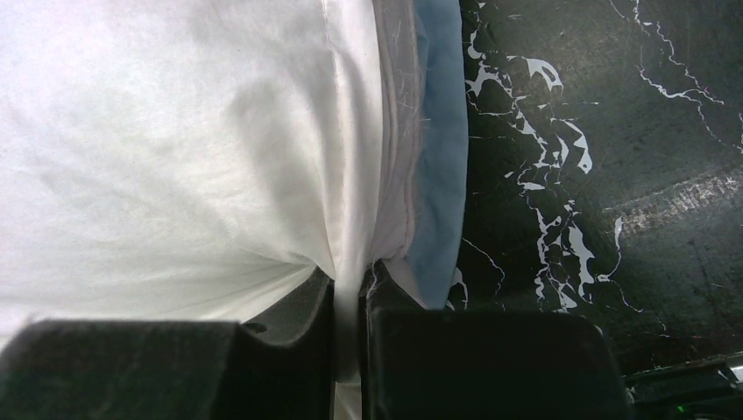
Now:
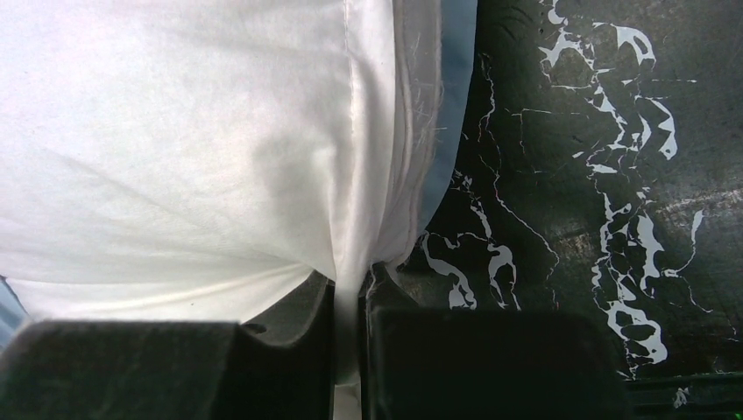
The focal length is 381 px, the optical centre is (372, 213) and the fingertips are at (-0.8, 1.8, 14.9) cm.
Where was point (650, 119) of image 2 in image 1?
[566, 138]
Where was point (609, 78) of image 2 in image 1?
[526, 104]
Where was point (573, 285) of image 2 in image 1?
[520, 298]
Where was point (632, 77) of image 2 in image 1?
[545, 102]
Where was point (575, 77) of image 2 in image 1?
[497, 105]
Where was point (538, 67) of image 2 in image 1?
[465, 98]
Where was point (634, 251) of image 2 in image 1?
[569, 260]
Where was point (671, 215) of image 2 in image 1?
[595, 224]
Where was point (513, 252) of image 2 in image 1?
[463, 271]
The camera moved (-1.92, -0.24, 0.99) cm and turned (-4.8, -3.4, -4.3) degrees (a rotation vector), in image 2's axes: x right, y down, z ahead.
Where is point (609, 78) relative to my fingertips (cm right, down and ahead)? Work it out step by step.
Same point in image 1: (526, 104)
Lens distortion: small
With the camera's turn undone = (526, 104) rotated by (4.8, 3.4, 4.3) degrees = (567, 79)
Disparity in x = 567 - 609 = -42 px
Pixels from centre = 567 - 372 = 195 px
Depth = (focal length · move right - pixels from centre · move ahead) / disparity = (381 · (-1.92) - 195 · 0.99) / (-42) = (-731.52 - 193.05) / (-42) = -924.57 / (-42) = 22.0 cm
Right of the camera ≈ 13.9 cm
Down from the camera ≈ -7.9 cm
From the fingertips = (right, down, depth) - fingertips = (13.9, -7.9, 22.0) - (-0.8, 1.8, 14.9) = (14.7, -9.7, 7.1) cm
Between the fingers? no
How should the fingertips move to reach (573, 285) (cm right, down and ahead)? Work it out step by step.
Same point in image 1: (520, 298)
Lens distortion: small
With the camera's turn undone = (520, 298) rotated by (4.8, 3.4, 4.3) degrees = (538, 278)
Disparity in x = 538 - 573 = -35 px
Pixels from centre = 538 - 372 = 166 px
Depth = (focal length · move right - pixels from centre · move ahead) / disparity = (381 · (-1.92) - 166 · 0.99) / (-35) = (-731.52 - 164.34) / (-35) = -895.86 / (-35) = 25.6 cm
Right of the camera ≈ 13.7 cm
Down from the camera ≈ 4.9 cm
From the fingertips = (right, down, depth) - fingertips = (13.7, 4.9, 25.6) - (-0.8, 1.8, 14.9) = (14.5, 3.1, 10.7) cm
Between the fingers? no
